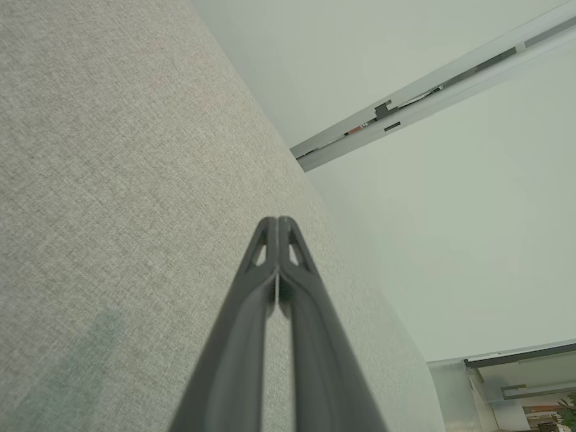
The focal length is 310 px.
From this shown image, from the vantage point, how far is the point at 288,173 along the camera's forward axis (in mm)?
369

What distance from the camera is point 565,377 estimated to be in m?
3.860

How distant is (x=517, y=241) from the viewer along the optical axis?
0.828 meters

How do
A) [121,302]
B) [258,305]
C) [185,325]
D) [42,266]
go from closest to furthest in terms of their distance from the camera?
[258,305], [42,266], [121,302], [185,325]

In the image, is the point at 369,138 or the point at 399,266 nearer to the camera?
the point at 369,138

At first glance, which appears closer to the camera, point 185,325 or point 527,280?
point 185,325

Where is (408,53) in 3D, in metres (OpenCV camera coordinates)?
(0.232, -0.311, 0.582)

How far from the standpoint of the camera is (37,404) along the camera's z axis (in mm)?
109

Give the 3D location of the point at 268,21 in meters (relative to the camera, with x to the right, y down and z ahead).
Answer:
(-0.034, -0.375, 0.572)

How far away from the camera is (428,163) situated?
2.365 feet

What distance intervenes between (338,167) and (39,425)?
2.333 ft

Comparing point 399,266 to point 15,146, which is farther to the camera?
point 399,266

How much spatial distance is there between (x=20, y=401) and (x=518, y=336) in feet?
4.428

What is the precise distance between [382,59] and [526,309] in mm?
910

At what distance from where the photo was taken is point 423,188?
0.760 metres

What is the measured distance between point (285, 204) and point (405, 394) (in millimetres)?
333

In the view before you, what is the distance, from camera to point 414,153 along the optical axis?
71.2 centimetres

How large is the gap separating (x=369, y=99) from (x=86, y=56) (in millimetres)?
573

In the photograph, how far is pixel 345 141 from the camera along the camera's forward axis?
0.713m

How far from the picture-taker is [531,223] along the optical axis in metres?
0.790

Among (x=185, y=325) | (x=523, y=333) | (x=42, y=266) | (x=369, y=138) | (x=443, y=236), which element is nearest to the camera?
(x=42, y=266)

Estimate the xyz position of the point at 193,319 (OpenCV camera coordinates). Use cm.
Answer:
(-5.5, 6.1, 17.9)

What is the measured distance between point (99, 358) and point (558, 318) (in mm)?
1311
